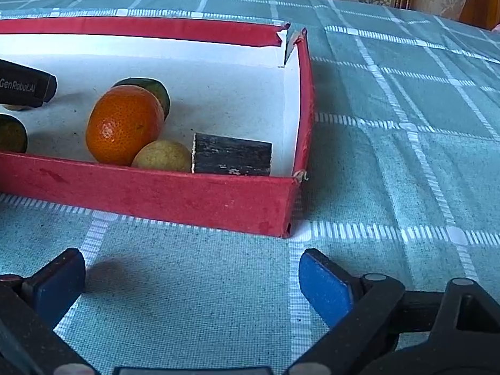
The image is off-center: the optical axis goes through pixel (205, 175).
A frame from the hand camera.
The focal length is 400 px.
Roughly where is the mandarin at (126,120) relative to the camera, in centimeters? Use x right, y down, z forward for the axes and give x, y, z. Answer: [-3.2, -1.9, 19.3]
